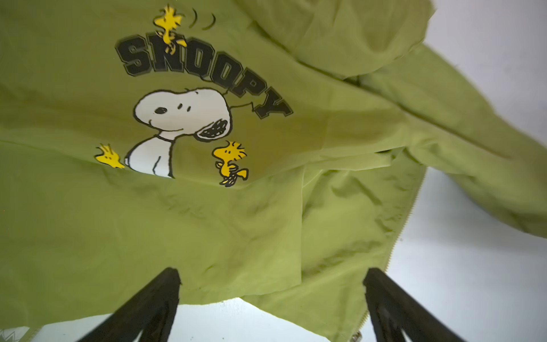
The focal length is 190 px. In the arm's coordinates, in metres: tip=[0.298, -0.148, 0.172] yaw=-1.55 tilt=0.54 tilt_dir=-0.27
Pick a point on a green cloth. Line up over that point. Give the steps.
Green cloth: at (272, 213)
Where the gripper would land: (252, 222)
Error right in the picture ≈ 0.024 m
Error up in the picture ≈ 0.010 m
Picture right, in the arm's axes = (cos(yaw), sin(yaw)) = (cos(-1.55), sin(-1.55)) = (0.021, -1.000)
Picture up, in the arm's axes = (-sin(yaw), cos(yaw)) = (1.000, 0.021)
Move = error right × picture right + error up × picture up = 0.024 × (0.021, -1.000) + 0.010 × (1.000, 0.021) = (0.011, -0.024) m
Goal = tip + move = (0.298, -0.148) + (0.011, -0.024) = (0.309, -0.172) m
Distance to move = √(0.011² + (-0.024)²) = 0.026 m
Lined up before moving (within 0.02 m)? 0.026 ≥ 0.02, so no
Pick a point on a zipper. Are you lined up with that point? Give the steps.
Zipper: at (363, 322)
Where the gripper would land: (252, 222)
Error right in the picture ≈ 0.162 m
Error up in the picture ≈ -0.143 m
Picture right, in the arm's axes = (cos(yaw), sin(yaw)) = (cos(-1.55), sin(-1.55)) = (0.021, -1.000)
Picture up, in the arm's axes = (-sin(yaw), cos(yaw)) = (1.000, 0.021)
Move = error right × picture right + error up × picture up = 0.162 × (0.021, -1.000) + (-0.143) × (1.000, 0.021) = (-0.140, -0.165) m
Goal = tip + move = (0.298, -0.148) + (-0.140, -0.165) = (0.158, -0.313) m
Distance to move = √((-0.140)² + (-0.165)²) = 0.216 m
Lined up (within 0.02 m)? 0.216 ≥ 0.02, so no
